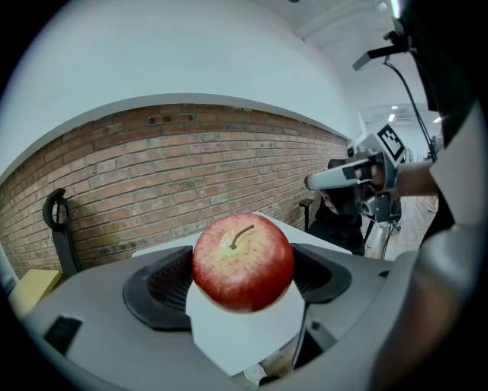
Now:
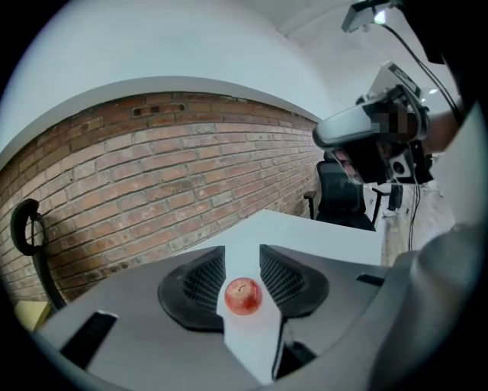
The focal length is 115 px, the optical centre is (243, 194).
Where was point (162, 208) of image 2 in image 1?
[169, 202]
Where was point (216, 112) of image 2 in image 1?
[221, 122]
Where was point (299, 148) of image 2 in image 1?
[302, 156]
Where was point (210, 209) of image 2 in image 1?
[208, 206]
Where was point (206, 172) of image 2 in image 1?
[207, 175]
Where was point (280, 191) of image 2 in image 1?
[277, 196]
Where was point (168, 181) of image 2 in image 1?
[175, 180]
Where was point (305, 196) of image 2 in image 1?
[300, 204]
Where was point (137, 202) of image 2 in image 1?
[149, 195]
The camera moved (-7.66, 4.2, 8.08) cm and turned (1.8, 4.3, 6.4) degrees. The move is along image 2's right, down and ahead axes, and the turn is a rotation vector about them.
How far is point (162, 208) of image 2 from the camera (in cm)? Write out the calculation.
Match in image 1: (169, 202)
Lens distortion: too large to triangulate
Depth: about 40.3 cm
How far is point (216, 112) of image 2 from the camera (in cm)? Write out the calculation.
Match in image 1: (221, 122)
Lens distortion: too large to triangulate
Depth: about 50.3 cm
